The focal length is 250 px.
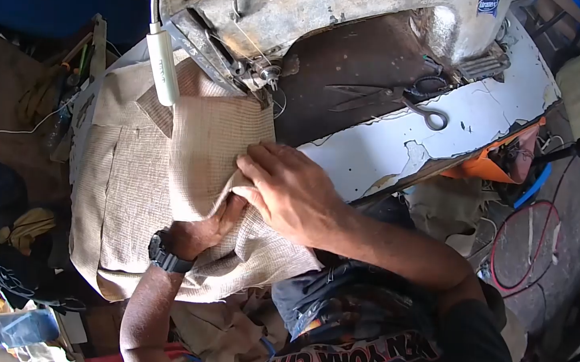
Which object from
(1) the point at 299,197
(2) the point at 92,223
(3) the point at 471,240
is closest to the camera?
(1) the point at 299,197

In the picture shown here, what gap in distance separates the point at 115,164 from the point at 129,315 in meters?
0.310

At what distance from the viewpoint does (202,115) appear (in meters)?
0.292

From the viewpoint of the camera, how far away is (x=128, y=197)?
0.403 metres

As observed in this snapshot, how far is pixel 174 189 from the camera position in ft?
0.912

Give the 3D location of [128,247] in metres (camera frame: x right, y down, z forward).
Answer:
(-0.305, 0.131, 0.385)

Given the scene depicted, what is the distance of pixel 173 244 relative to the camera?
0.990ft

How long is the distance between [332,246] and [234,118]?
213mm

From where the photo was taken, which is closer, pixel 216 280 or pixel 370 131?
pixel 370 131

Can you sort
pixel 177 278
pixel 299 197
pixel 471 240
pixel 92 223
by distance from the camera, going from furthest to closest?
1. pixel 471 240
2. pixel 92 223
3. pixel 177 278
4. pixel 299 197

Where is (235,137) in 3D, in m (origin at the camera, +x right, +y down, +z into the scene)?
(-0.076, -0.061, 0.335)

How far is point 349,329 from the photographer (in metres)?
0.335

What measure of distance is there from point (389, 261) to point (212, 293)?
35.0cm

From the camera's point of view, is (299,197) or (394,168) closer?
(299,197)

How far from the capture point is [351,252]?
27.0 centimetres

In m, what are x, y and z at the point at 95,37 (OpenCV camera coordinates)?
(-0.807, -0.598, 0.650)

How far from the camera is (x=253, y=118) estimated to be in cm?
35.7

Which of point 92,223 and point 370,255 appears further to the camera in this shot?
point 92,223

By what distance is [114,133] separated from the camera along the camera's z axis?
0.435m

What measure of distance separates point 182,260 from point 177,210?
7.4 cm

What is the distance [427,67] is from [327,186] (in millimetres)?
261

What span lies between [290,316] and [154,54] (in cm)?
56.9

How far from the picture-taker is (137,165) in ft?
1.336
